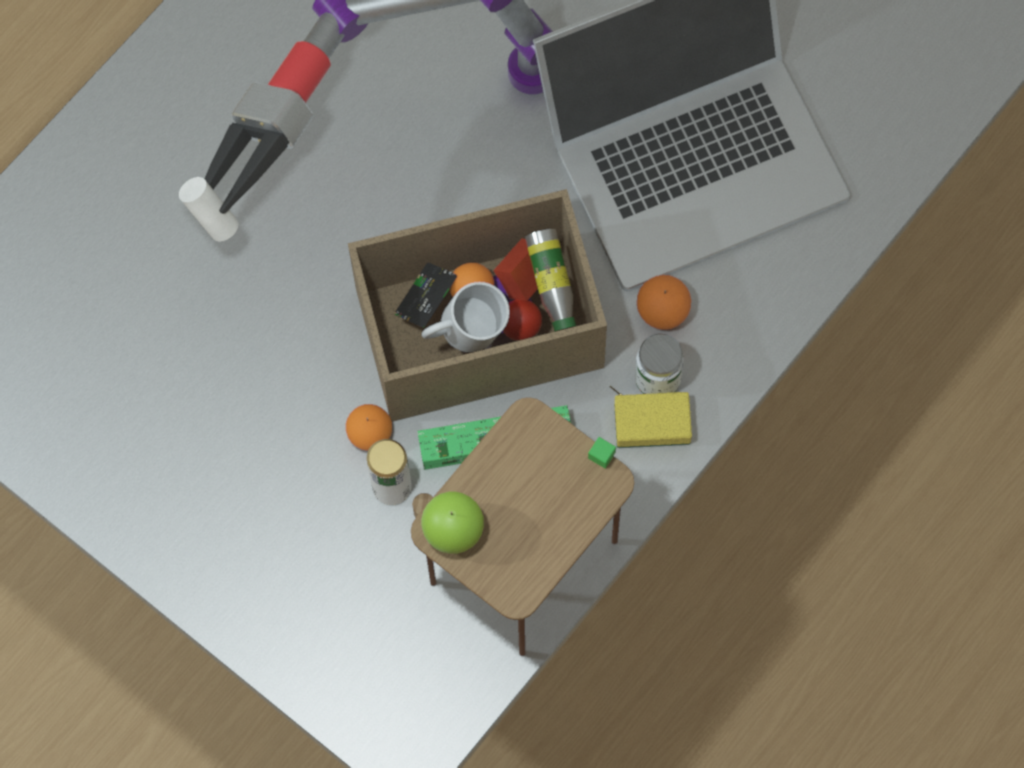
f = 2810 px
Question: Is it the case that the cube near [602, 452] lies farther from the camera than the spot at [854, 299]?
(1) No (2) Yes
Answer: 1

Question: Identify whichever of the sponge near [652, 420] and the spot at [787, 448] lies farther from the camera.
(1) the spot at [787, 448] (2) the sponge near [652, 420]
Answer: 1

Question: I'm checking: the can near [389, 471] further than 6 m from the camera?
(1) No (2) Yes
Answer: 1

Question: The spot at [870, 493] — depth?
(1) 3.0 m (2) 1.3 m (3) 2.0 m (4) 4.5 m
Answer: 4

Question: What distance is there between the sponge near [652, 420] and the cube near [602, 452]?
(1) 0.2 m (2) 0.1 m (3) 0.3 m (4) 0.6 m
Answer: 3

Question: In three-dimensional space, how far apart are the can near [389, 471] and the jar near [659, 365]?
(1) 0.2 m (2) 0.4 m (3) 0.6 m (4) 0.3 m
Answer: 2

Question: In three-dimensional space, how far apart are the spot at [787, 448] and the spot at [676, 97]?
(1) 0.8 m (2) 1.5 m
Answer: 1

